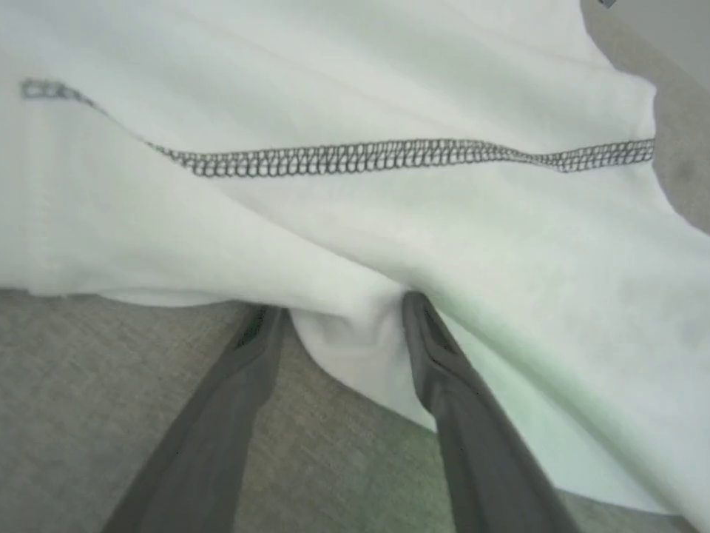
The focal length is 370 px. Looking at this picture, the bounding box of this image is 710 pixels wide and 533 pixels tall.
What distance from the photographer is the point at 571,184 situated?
0.393 ft

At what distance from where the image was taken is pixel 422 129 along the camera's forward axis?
0.108m

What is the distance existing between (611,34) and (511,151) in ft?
0.302

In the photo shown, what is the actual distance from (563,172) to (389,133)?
0.062 m

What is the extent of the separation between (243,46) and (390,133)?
45 millimetres

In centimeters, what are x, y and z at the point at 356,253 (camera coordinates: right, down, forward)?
(0.0, -0.3, 9.5)

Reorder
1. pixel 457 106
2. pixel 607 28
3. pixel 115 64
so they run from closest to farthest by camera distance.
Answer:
pixel 115 64
pixel 457 106
pixel 607 28

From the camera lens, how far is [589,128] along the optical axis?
12.5cm

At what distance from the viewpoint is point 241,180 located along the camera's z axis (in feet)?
0.305

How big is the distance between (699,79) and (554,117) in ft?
0.392

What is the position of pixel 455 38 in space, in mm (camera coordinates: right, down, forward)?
(31, -69, 111)

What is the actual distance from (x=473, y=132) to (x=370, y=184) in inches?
1.65

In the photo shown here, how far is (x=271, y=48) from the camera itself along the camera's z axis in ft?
0.330

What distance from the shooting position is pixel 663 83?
0.531 ft

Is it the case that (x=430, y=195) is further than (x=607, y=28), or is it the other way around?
(x=607, y=28)

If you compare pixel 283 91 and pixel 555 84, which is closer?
pixel 283 91

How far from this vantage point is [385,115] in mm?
102

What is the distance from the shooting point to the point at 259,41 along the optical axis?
0.334 feet

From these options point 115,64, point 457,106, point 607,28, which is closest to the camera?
point 115,64

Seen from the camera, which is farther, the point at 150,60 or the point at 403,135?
the point at 403,135

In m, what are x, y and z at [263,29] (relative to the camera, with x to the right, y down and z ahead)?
(-0.026, -0.069, 0.102)

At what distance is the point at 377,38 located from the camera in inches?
4.25

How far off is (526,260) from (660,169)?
0.079m
